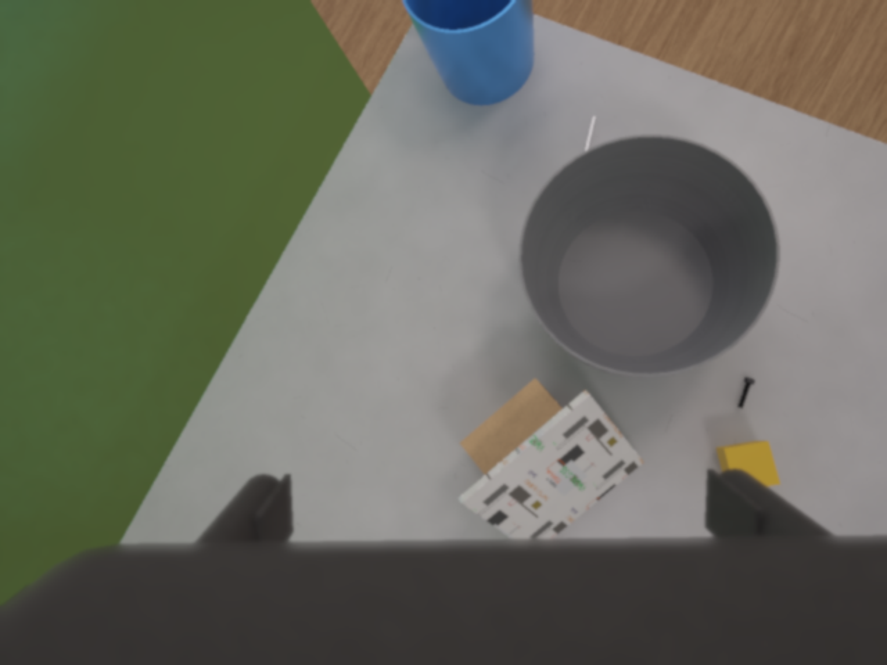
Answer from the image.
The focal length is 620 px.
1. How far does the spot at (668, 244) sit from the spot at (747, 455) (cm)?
16
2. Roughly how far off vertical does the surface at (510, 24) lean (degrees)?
1
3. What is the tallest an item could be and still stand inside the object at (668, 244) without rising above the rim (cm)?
8
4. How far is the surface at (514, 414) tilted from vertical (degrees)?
90
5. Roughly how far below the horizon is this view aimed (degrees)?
75
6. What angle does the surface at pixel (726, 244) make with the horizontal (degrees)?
69
